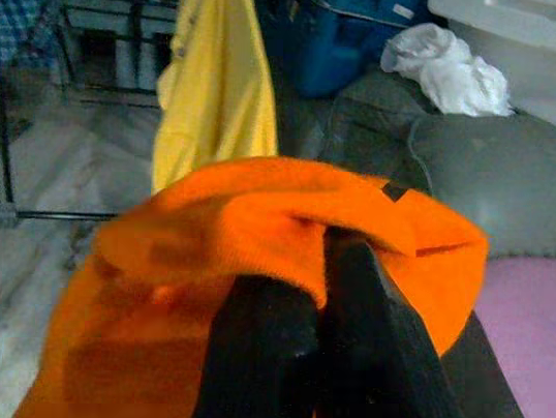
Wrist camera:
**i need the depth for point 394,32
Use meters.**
0.875 meters

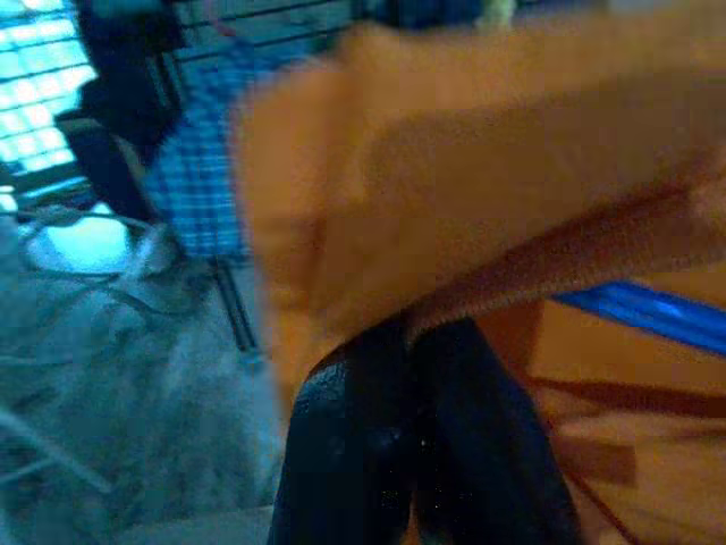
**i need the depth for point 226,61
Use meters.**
0.486 meters

